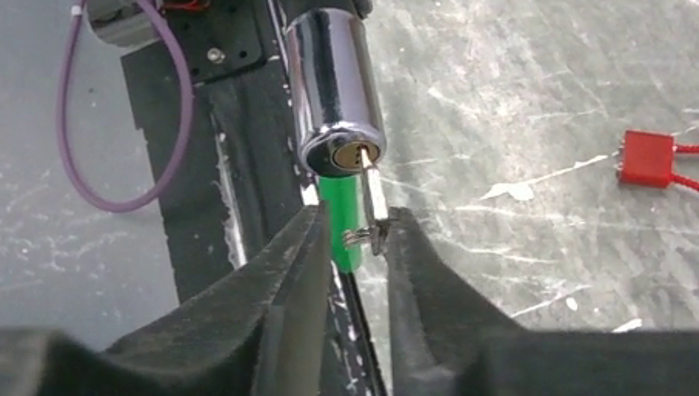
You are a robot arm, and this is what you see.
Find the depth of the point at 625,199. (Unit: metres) 0.439 m or so.
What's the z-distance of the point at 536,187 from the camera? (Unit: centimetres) The point at 536,187 sits about 45.4 cm away.
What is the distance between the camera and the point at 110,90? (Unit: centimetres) Its depth is about 53.8 cm.
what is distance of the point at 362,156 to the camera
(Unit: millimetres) 156 mm or so.
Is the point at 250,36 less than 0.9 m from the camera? Yes
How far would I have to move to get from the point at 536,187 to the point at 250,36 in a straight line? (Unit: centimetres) Best guess: 24.3 cm.
